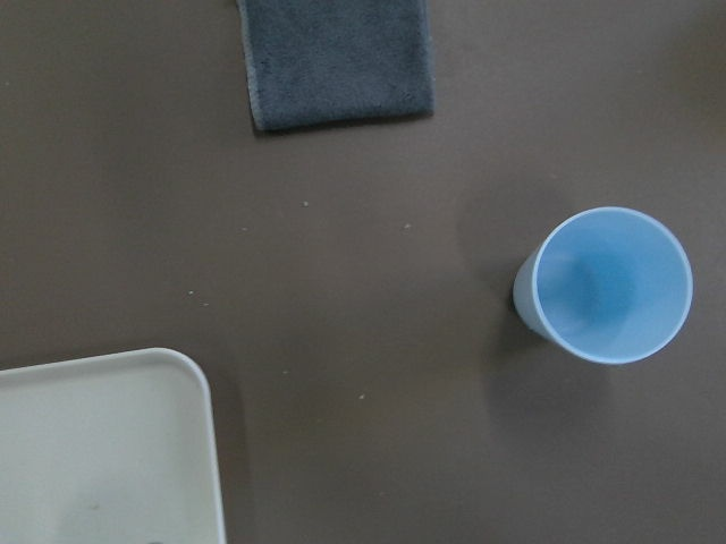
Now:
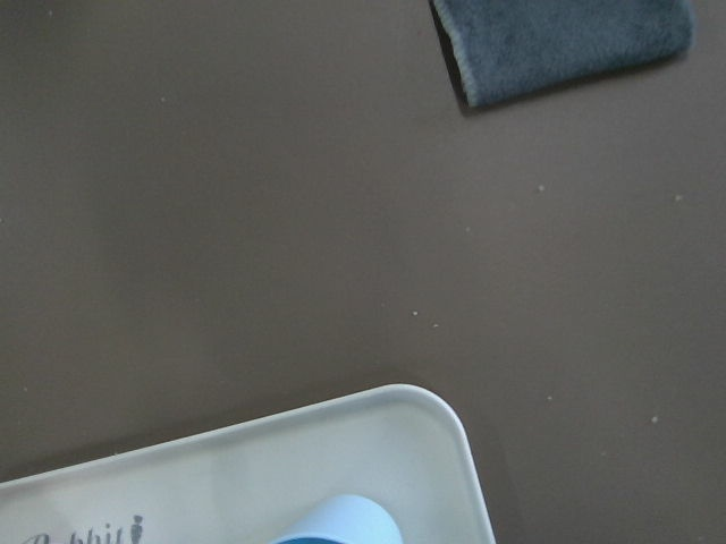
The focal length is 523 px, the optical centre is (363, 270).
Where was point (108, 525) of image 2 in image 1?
out of view
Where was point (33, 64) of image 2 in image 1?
out of view
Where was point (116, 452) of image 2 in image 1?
out of view
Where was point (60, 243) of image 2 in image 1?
out of view
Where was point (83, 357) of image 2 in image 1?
out of view
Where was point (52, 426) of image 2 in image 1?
out of view
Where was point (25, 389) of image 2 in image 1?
out of view
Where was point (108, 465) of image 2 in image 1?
out of view
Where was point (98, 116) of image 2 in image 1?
out of view
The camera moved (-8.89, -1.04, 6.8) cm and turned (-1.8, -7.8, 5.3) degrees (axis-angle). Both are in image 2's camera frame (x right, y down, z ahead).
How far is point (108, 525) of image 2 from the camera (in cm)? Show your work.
Match in image 1: out of view, so can't triangulate
Estimated depth ≈ 29.1 cm
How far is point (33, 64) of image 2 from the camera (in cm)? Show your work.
Match in image 1: out of view, so can't triangulate
Estimated depth ≈ 32.9 cm
